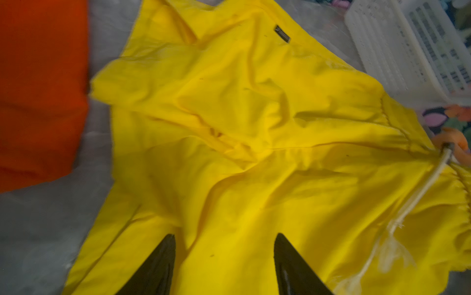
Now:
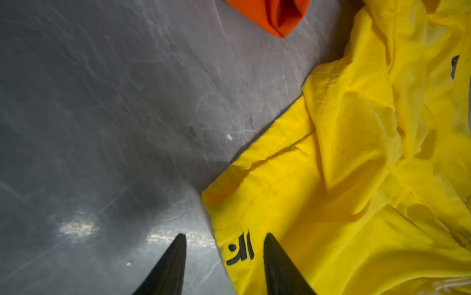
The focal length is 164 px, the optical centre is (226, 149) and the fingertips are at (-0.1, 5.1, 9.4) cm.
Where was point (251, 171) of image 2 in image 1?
[84, 280]
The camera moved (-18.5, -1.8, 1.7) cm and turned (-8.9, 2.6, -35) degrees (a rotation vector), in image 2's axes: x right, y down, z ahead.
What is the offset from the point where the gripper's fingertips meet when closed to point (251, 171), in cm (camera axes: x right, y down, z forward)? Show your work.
In image 1: (84, 280)
Lens distortion: small
Without the rotation = (84, 280) rotated by (8.9, -2.6, 35) degrees = (38, 148)
Disparity in x = 38 - 251 = -213 px
Pixels from centre = 38 - 226 = -188 px
Depth = (focal length * move right - pixels from centre * move ahead) / disparity = (164 * (-18.5) - (-188) * 1.7) / (-213) = (-3034 - (-319.6)) / (-213) = -2714.4 / (-213) = 12.7 cm
Right of the camera = (x - centre x) * depth / focal length = (251 - 226) * 12.7 / 164 = 1.9 cm
Down from the camera = (y - centre y) * depth / focal length = (171 - 149) * 12.7 / 164 = 1.7 cm
Offset = (right, down, depth) - fingertips = (1.9, 1.7, 12.7) - (-0.1, 5.1, 9.4) = (2.0, -3.4, 3.3) cm
Would the fingertips close on that exact spot? no
